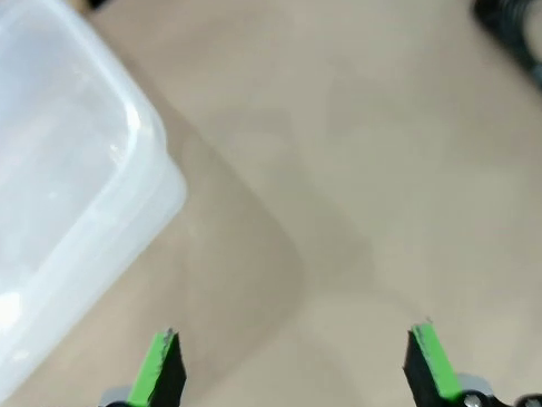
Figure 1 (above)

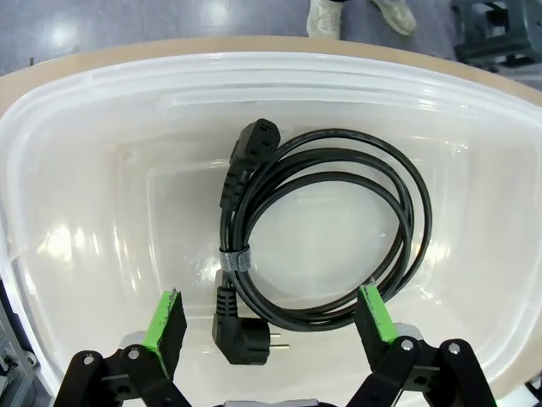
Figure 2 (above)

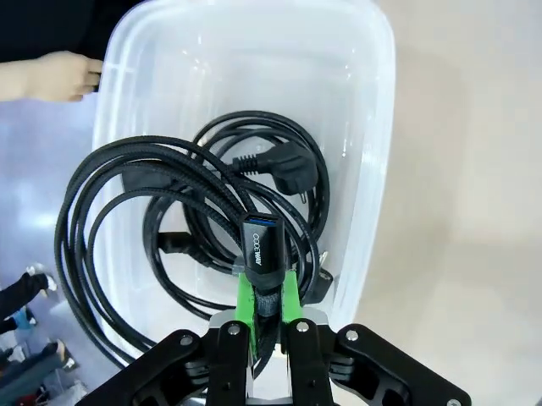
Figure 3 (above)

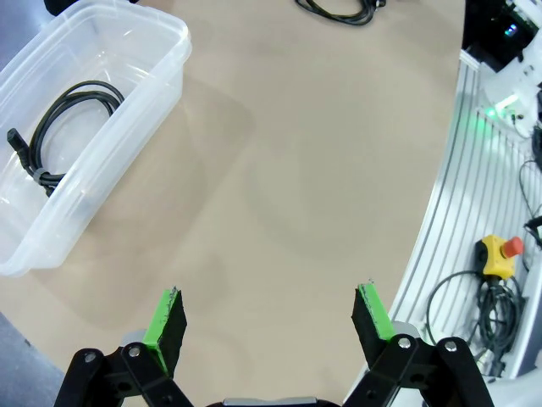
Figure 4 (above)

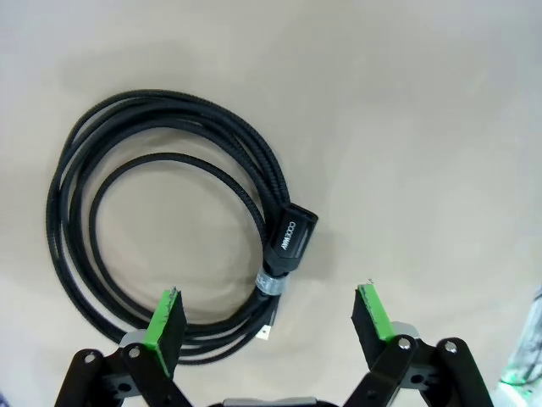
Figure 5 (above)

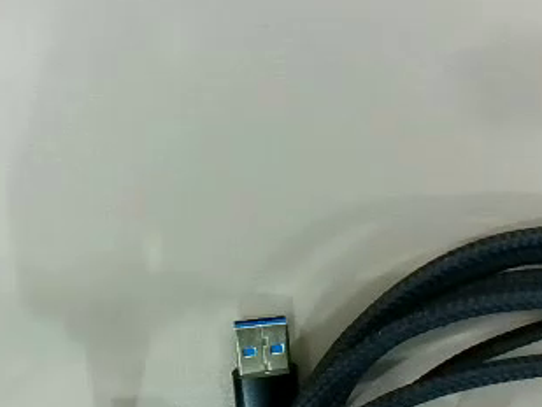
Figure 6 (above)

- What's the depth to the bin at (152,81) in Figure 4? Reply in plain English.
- The picture puts the bin at (152,81) in Figure 4 at a depth of 269 millimeters.
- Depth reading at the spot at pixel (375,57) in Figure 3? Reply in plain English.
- The picture puts the spot at pixel (375,57) in Figure 3 at a depth of 160 millimeters.
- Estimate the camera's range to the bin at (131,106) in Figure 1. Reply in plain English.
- The camera sees the bin at (131,106) in Figure 1 at a depth of 181 millimeters.
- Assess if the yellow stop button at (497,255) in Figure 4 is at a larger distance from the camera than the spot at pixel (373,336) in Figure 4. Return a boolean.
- True
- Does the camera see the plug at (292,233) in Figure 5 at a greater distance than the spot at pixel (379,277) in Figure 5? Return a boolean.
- False
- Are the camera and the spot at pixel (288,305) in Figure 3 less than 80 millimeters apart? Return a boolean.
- False
